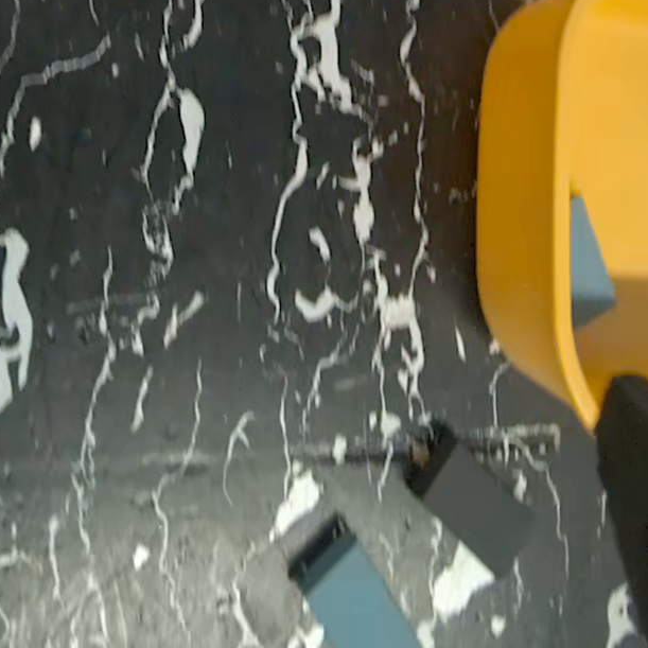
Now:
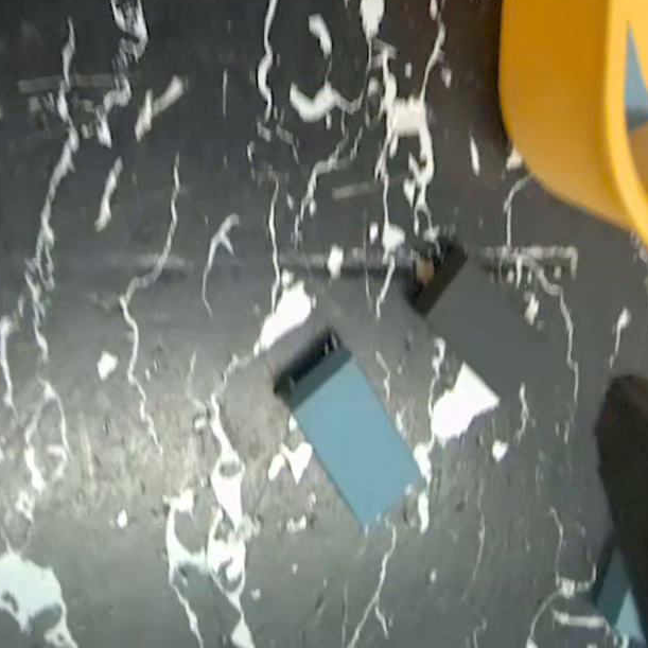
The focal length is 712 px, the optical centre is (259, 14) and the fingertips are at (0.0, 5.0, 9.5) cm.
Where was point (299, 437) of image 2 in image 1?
[312, 620]
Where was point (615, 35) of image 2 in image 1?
[560, 236]
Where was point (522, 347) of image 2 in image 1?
[513, 523]
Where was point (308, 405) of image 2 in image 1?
[319, 588]
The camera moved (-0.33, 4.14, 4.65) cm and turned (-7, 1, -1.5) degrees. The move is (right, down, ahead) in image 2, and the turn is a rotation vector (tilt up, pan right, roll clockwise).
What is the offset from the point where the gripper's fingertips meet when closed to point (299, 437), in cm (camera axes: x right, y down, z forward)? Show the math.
Match in image 1: (312, 620)
Lens distortion: small, but non-square pixels can throw off triangulation
Depth by eye: about 22.1 cm
Right of the camera: about 1.2 cm
Down from the camera: about 12.3 cm
From the fingertips = (right, down, depth) - fingertips = (1.2, 12.3, 22.1) - (0.0, 5.0, 9.5) = (1.2, 7.3, 12.6) cm
Between the fingers? no
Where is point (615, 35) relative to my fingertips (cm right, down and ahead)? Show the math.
Match in image 1: (560, 236)
Lens distortion: small, but non-square pixels can throw off triangulation
Depth by eye: about 17.8 cm
Right of the camera = (x - centre x) * depth / focal length = (615 - 259) * 17.8 / 712 = 8.9 cm
Down from the camera = (y - centre y) * depth / focal length = (35 - 14) * 17.8 / 712 = 0.5 cm
From the fingertips = (right, down, depth) - fingertips = (8.9, 0.5, 17.8) - (0.0, 5.0, 9.5) = (8.9, -4.5, 8.3) cm
Between the fingers? no
